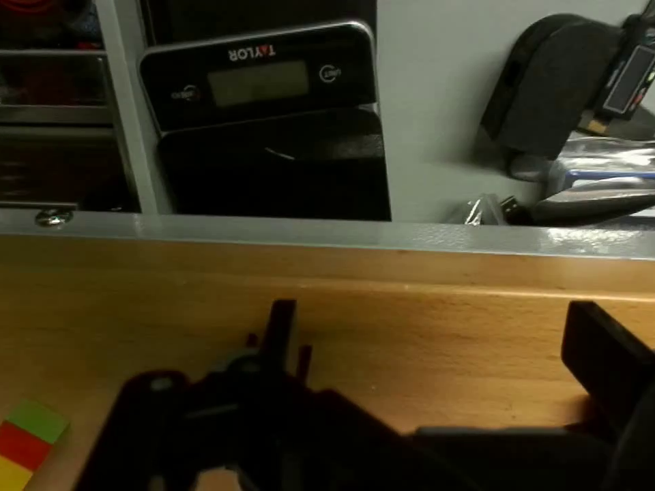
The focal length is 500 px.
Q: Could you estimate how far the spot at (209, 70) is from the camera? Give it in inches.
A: The spot at (209, 70) sits about 12.3 in away.
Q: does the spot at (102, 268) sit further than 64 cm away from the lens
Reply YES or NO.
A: NO
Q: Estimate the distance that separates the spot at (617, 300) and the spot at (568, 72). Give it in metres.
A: Close to 0.138 m.
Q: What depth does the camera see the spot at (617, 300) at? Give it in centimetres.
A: Roughly 23.8 cm.
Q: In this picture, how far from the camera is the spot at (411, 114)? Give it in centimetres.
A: Estimated at 35.1 cm.
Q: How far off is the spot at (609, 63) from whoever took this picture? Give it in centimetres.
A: Roughly 28.4 cm from the viewpoint.
